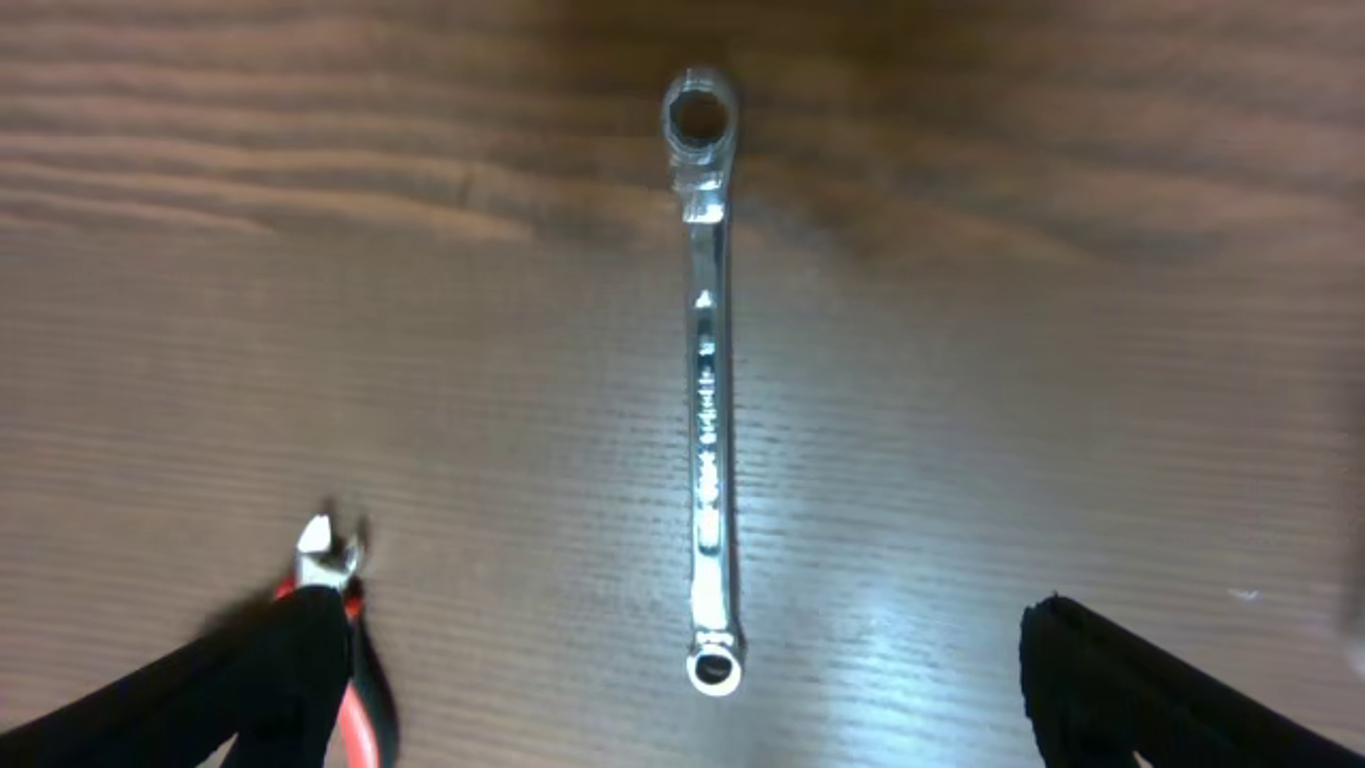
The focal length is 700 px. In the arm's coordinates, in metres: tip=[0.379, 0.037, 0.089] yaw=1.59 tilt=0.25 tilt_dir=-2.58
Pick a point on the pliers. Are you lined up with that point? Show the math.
Pliers: pixel (329, 555)
Spot straight below the gripper: (728, 430)
Gap right in the picture: about -0.122 m
Gap up in the picture: about -0.049 m
Picture right, in the arm's axes = (cos(yaw), sin(yaw)) = (cos(1.59), sin(1.59)) = (-0.019, 1.000)
Picture up, in the arm's axes = (-sin(yaw), cos(yaw)) = (-1.000, -0.019)
Move = gap right * picture right + gap up * picture up = -0.122 * (-0.019, 1.000) + (-0.049) * (-1.000, -0.019) = (0.051, -0.121) m
New position = tip + move = (0.379, 0.037) + (0.051, -0.121) = (0.430, -0.084) m
Length of the move = sqrt(0.051^2 + (-0.121)^2) = 0.131 m
Lined up (within 0.02 m)? 0.131 >= 0.02, so no
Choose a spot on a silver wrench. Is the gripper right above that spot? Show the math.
Silver wrench: pixel (698, 92)
Spot straight below the gripper: (728, 430)
Gap right in the picture: about -0.009 m
Gap up in the picture: about 0.083 m
Picture right, in the arm's axes = (cos(yaw), sin(yaw)) = (cos(1.59), sin(1.59)) = (-0.019, 1.000)
Picture up, in the arm's axes = (-sin(yaw), cos(yaw)) = (-1.000, -0.019)
Move = gap right * picture right + gap up * picture up = -0.009 * (-0.019, 1.000) + 0.083 * (-1.000, -0.019) = (-0.083, -0.011) m
New position = tip + move = (0.379, 0.037) + (-0.083, -0.011) = (0.296, 0.026) m
Length of the move = sqrt((-0.083)^2 + (-0.011)^2) = 0.084 m
Lined up (within 0.02 m)? 0.084 >= 0.02, so no
